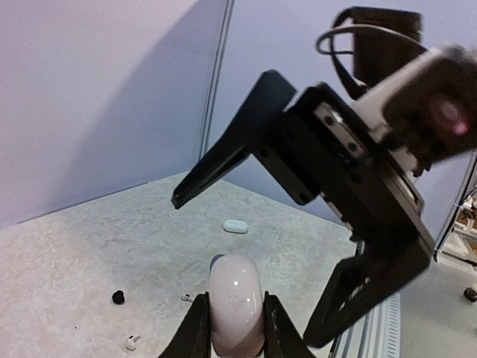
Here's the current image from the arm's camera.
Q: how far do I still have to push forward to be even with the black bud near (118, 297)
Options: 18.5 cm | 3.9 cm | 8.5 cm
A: 18.5 cm
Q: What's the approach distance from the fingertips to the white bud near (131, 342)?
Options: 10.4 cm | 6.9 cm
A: 10.4 cm
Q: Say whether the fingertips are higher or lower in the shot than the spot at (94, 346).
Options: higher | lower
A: higher
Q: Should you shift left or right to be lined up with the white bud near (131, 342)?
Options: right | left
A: left
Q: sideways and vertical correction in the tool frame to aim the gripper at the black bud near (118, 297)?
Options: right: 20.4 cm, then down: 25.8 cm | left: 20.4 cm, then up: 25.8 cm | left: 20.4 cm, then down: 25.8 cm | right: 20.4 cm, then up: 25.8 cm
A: left: 20.4 cm, then down: 25.8 cm
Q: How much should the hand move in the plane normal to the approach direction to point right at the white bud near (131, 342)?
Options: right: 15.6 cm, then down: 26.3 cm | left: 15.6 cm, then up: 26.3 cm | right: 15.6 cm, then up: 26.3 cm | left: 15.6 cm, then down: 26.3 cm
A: left: 15.6 cm, then down: 26.3 cm
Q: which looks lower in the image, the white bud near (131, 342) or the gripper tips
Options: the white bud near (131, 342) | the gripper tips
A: the white bud near (131, 342)
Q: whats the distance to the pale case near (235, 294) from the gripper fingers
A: 1.5 cm
